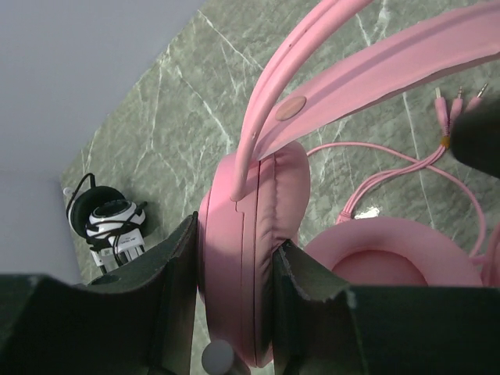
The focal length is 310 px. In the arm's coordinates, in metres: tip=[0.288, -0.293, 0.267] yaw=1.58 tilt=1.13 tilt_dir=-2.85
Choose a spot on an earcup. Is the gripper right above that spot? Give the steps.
Earcup: at (383, 250)
Spot straight below the gripper: (353, 236)
Offset right in the picture ~ 0.054 m
Offset up in the picture ~ -0.012 m
Picture right, in the arm's axes = (cos(yaw), sin(yaw)) = (cos(1.58), sin(1.58)) = (-0.009, 1.000)
Picture up, in the arm's axes = (-sin(yaw), cos(yaw)) = (-1.000, -0.009)
Move = offset right * picture right + offset up * picture up = 0.054 * (-0.009, 1.000) + (-0.012) * (-1.000, -0.009) = (0.012, 0.054) m
Goal = tip + move = (0.288, -0.293) + (0.012, 0.054) = (0.300, -0.239) m
Length of the move = sqrt(0.012**2 + 0.054**2) = 0.055 m
Lined up (within 0.02 m)? 0.055 >= 0.02, so no
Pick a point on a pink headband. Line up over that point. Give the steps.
Pink headband: at (457, 41)
Spot straight below the gripper: (353, 236)
Offset right in the picture ~ 0.092 m
Offset up in the picture ~ 0.047 m
Picture right, in the arm's axes = (cos(yaw), sin(yaw)) = (cos(1.58), sin(1.58)) = (-0.009, 1.000)
Picture up, in the arm's axes = (-sin(yaw), cos(yaw)) = (-1.000, -0.009)
Move = offset right * picture right + offset up * picture up = 0.092 * (-0.009, 1.000) + 0.047 * (-1.000, -0.009) = (-0.048, 0.092) m
Goal = tip + move = (0.288, -0.293) + (-0.048, 0.092) = (0.240, -0.201) m
Length of the move = sqrt((-0.048)**2 + 0.092**2) = 0.104 m
Lined up before moving (within 0.02 m)? 0.104 >= 0.02, so no
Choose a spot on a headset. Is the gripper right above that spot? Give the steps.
Headset: at (110, 222)
Spot straight below the gripper: (353, 236)
Offset right in the picture ~ -0.366 m
Offset up in the picture ~ 0.021 m
Picture right, in the arm's axes = (cos(yaw), sin(yaw)) = (cos(1.58), sin(1.58)) = (-0.009, 1.000)
Picture up, in the arm's axes = (-sin(yaw), cos(yaw)) = (-1.000, -0.009)
Move = offset right * picture right + offset up * picture up = -0.366 * (-0.009, 1.000) + 0.021 * (-1.000, -0.009) = (-0.018, -0.366) m
Goal = tip + move = (0.288, -0.293) + (-0.018, -0.366) = (0.270, -0.659) m
Length of the move = sqrt((-0.018)**2 + (-0.366)**2) = 0.366 m
Lined up (within 0.02 m)? 0.366 >= 0.02, so no
